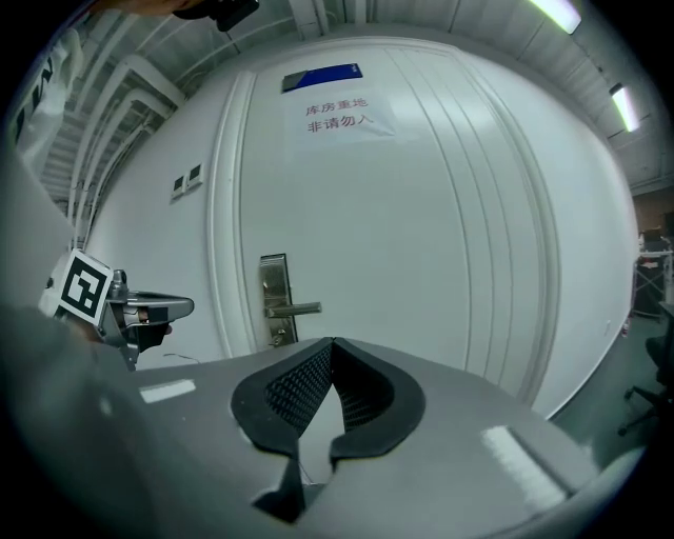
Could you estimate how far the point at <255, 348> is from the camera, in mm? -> 384 millimetres
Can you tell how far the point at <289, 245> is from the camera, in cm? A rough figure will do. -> 36 centimetres
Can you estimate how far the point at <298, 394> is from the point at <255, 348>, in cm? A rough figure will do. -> 41 centimetres
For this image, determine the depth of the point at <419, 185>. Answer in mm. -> 325 millimetres
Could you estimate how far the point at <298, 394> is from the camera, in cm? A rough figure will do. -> 7 centimetres
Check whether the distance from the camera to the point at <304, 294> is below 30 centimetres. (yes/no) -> no
